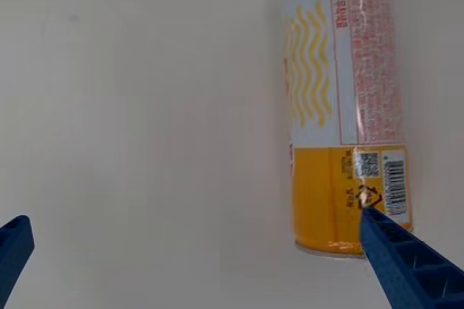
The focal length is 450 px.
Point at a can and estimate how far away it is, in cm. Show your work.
Location: (344, 119)
Opposite edges: (287, 108), (401, 98)
Size in pixels = sqrt((401 - 287)**2 + (108 - 98)**2) = 114 px
Actual size ~ 4.9 cm
Depth = focal length * actual size / size in pixels = 450 * 4.9 / 114 = 19.3 cm
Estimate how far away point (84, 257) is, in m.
0.280
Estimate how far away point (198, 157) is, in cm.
26.0
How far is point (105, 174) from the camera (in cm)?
28.0
